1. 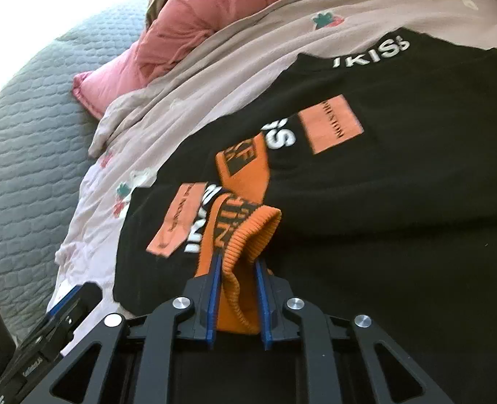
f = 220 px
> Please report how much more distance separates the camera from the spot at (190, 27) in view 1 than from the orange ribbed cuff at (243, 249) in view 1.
22.9 cm
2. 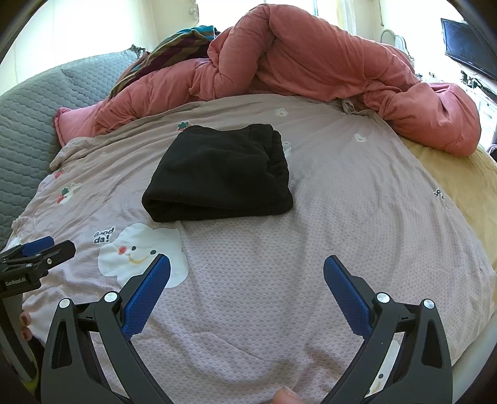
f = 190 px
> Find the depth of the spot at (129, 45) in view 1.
75.0 cm
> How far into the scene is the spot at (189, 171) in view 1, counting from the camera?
23.0 cm
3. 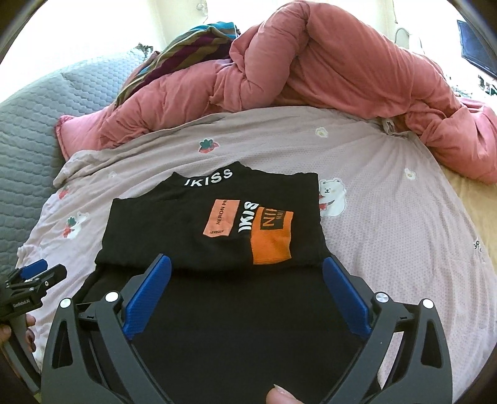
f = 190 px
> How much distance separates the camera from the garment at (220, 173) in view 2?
23.7 cm
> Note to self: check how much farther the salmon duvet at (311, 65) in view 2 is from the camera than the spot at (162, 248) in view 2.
21.2 cm
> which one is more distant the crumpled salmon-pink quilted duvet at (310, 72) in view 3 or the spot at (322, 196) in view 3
the crumpled salmon-pink quilted duvet at (310, 72) in view 3
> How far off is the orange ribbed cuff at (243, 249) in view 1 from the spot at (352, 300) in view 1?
6.3 cm
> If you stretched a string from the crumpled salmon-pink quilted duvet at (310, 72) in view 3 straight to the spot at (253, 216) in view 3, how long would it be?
47.0 cm
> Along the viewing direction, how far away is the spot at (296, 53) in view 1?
22.4 cm
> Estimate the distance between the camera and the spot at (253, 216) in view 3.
26.8 cm
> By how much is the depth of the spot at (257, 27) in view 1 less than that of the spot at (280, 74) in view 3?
9.9 cm
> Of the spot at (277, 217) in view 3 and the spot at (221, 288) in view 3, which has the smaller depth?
the spot at (221, 288) in view 3
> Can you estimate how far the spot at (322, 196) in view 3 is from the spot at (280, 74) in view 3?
36.2 cm
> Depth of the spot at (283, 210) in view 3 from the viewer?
27.8 cm
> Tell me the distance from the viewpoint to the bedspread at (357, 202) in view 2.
23.1 cm
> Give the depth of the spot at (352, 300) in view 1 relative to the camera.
9.5 cm
